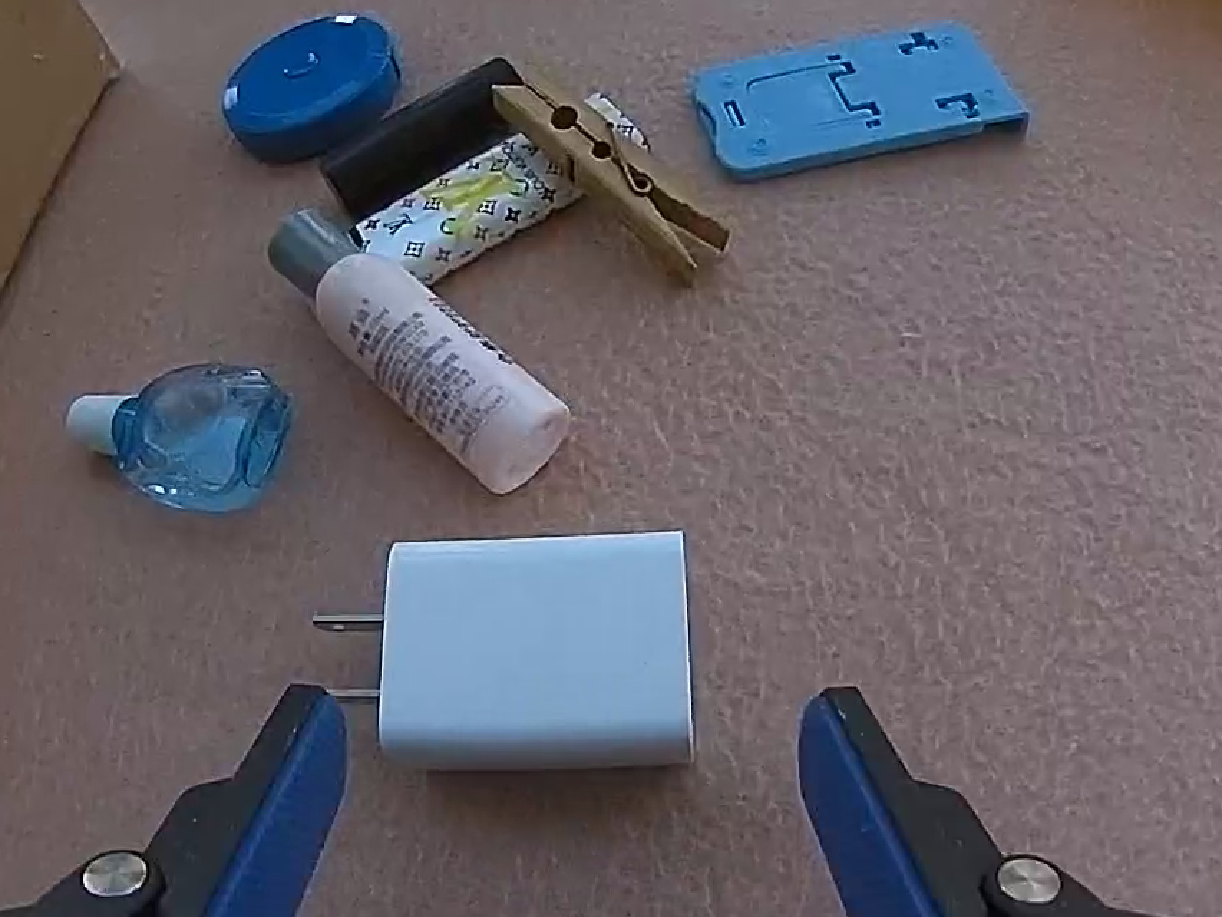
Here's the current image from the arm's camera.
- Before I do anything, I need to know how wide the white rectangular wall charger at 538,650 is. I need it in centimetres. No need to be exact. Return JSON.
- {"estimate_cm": 5}
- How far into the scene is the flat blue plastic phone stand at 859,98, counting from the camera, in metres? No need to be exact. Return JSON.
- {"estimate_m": 0.19}
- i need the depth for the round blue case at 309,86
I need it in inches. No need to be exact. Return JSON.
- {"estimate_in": 8}
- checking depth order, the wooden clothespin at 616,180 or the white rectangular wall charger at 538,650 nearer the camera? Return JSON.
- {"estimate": "white rectangular wall charger"}
